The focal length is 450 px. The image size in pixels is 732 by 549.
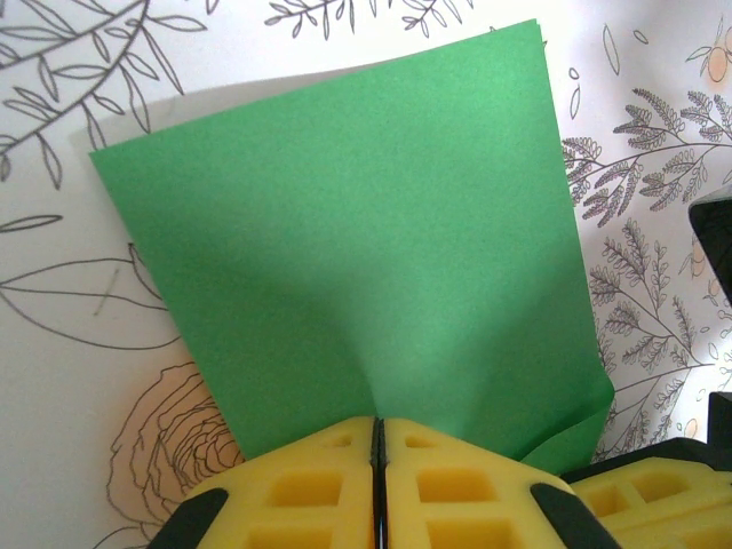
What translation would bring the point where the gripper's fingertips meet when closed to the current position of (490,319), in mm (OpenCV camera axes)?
(27, -24, 13)

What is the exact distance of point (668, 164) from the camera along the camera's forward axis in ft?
0.448

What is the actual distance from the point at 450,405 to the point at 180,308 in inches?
2.51

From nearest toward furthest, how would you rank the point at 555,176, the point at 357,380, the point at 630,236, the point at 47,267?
1. the point at 47,267
2. the point at 357,380
3. the point at 555,176
4. the point at 630,236

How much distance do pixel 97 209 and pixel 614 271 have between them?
0.426 feet

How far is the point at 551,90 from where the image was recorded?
10.7 cm

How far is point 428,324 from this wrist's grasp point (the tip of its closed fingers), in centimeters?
2.6

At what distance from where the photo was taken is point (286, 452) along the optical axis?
0.245 ft

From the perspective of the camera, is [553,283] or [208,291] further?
[553,283]

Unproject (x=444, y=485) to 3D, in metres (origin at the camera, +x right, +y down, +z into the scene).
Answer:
(0.012, 0.034, 0.071)

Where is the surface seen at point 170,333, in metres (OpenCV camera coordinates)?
(-0.033, 0.010, 0.073)

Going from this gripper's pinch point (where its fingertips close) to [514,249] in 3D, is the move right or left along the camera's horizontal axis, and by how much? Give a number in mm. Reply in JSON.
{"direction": "right", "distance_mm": 33}

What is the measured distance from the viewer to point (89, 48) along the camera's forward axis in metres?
0.062

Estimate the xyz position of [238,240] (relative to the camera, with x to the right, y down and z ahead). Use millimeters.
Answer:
(-22, -6, 75)

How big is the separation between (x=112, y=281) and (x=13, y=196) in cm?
1.7

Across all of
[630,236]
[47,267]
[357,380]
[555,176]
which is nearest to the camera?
[47,267]

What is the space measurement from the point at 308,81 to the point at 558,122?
66 millimetres

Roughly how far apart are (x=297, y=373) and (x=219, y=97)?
5.0 cm

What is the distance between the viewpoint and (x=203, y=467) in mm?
78

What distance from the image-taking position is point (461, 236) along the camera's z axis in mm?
98

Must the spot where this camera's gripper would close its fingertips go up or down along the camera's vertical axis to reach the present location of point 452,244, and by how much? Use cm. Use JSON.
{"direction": "up", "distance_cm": 4.1}

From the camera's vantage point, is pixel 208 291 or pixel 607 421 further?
pixel 607 421

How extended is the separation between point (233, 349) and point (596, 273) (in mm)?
101

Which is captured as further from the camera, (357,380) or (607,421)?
(607,421)

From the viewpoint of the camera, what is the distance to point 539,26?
0.336ft

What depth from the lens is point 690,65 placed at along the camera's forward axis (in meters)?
0.135

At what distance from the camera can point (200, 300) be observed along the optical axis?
0.240 feet
